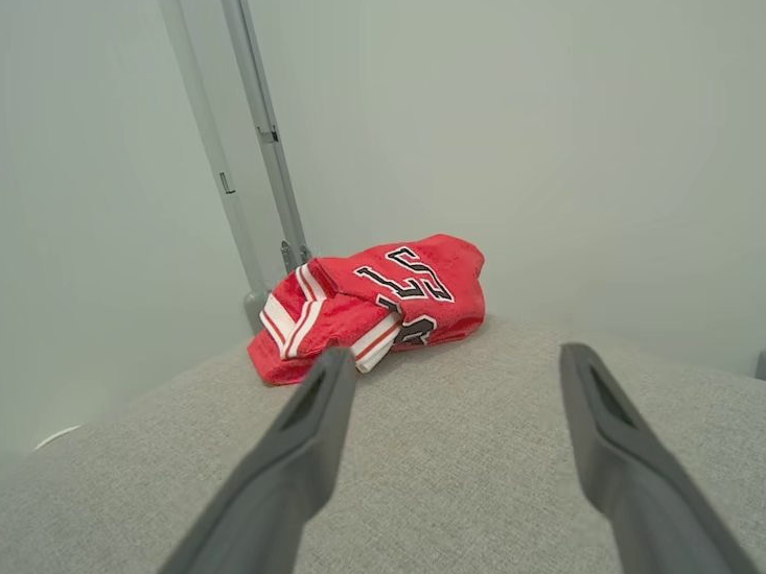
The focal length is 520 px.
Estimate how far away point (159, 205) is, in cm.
80.7
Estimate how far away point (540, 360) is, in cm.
40.2
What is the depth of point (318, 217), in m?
1.151
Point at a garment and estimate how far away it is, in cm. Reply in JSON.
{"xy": [371, 305], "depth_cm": 40.5}
